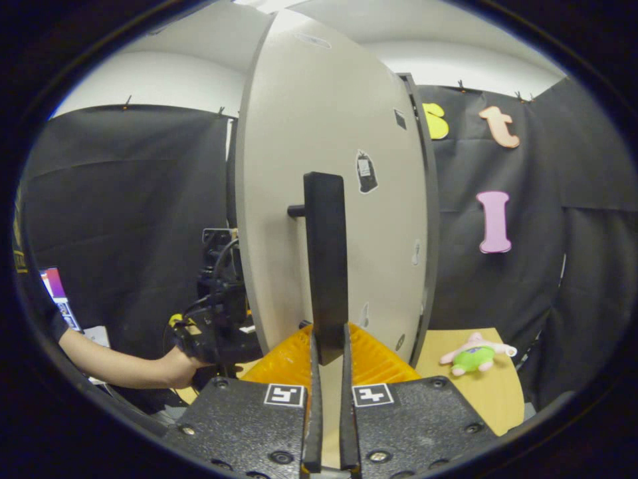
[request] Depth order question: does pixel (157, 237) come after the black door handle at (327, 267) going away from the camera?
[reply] yes
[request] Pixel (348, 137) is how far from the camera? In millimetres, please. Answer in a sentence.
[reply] The range from the camera to pixel (348, 137) is 195 millimetres.
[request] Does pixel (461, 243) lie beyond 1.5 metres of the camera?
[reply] no
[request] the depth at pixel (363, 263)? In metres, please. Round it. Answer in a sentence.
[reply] The camera is separated from pixel (363, 263) by 0.22 metres.
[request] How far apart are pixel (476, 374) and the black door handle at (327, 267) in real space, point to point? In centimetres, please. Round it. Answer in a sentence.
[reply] Going straight from pixel (476, 374) to the black door handle at (327, 267) covers 62 centimetres.
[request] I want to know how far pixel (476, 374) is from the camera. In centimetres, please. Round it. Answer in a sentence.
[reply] From where the picture was taken, pixel (476, 374) is about 34 centimetres away.
